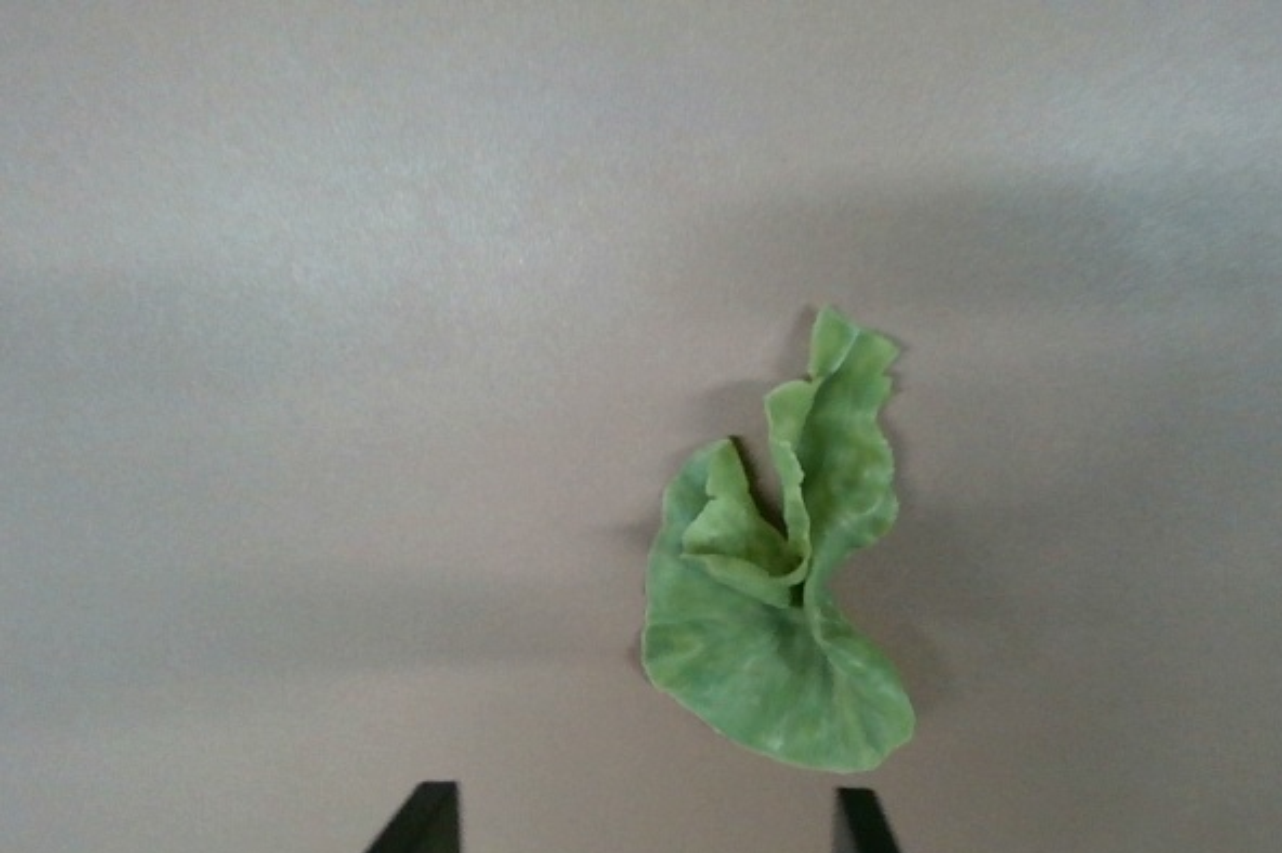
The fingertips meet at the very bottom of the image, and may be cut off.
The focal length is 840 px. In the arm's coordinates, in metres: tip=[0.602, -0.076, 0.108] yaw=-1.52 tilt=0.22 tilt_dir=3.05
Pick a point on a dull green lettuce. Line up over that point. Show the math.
Dull green lettuce: pixel (748, 639)
Going straight down, the gripper lands at: (677, 616)
Error right in the picture ≈ 0.023 m
Error up in the picture ≈ -0.008 m
Picture right, in the arm's axes = (cos(yaw), sin(yaw)) = (cos(-1.52), sin(-1.52)) = (0.051, -0.999)
Picture up, in the arm's axes = (-sin(yaw), cos(yaw)) = (0.999, 0.051)
Move = error right × picture right + error up × picture up = 0.023 × (0.051, -0.999) + (-0.008) × (0.999, 0.051) = (-0.007, -0.023) m
New position = tip + move = (0.602, -0.076) + (-0.007, -0.023) = (0.595, -0.099) m
Length of the move = √((-0.007)² + (-0.023)²) = 0.024 m
Lined up before the move (within 0.02 m)? 0.024 ≥ 0.02, so no
